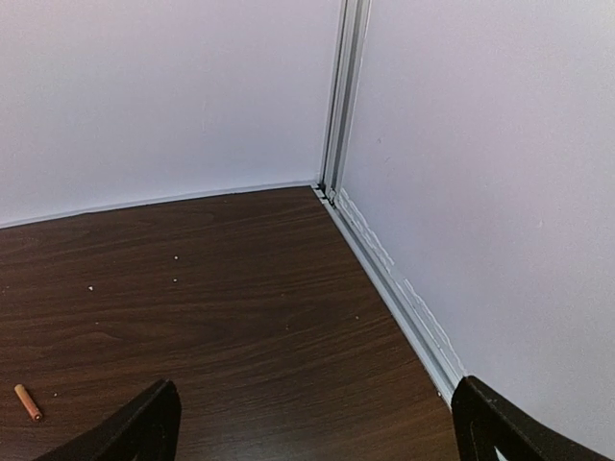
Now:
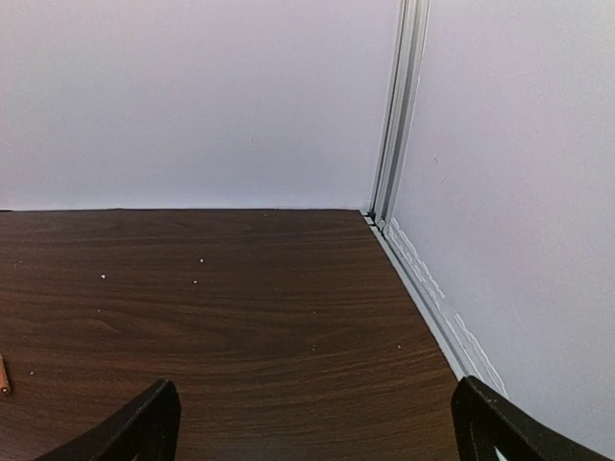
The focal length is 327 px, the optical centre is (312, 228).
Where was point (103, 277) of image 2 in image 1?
[90, 288]
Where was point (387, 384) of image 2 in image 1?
[351, 351]
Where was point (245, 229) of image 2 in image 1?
[209, 218]
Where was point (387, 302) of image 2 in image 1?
[344, 276]
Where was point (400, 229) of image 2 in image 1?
[349, 199]
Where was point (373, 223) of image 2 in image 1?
[324, 195]
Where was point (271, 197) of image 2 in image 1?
[227, 181]
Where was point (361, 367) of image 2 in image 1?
[328, 339]
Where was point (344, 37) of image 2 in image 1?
[288, 25]
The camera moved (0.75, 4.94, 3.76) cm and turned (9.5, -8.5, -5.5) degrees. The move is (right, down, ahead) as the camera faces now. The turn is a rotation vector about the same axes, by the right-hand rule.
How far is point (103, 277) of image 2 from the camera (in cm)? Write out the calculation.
In image 1: (90, 288)
Lens distortion: too large to triangulate
Depth ≈ 29.7 cm
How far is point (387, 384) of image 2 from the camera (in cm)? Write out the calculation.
In image 1: (351, 351)
Lens distortion: too large to triangulate
Depth ≈ 23.0 cm
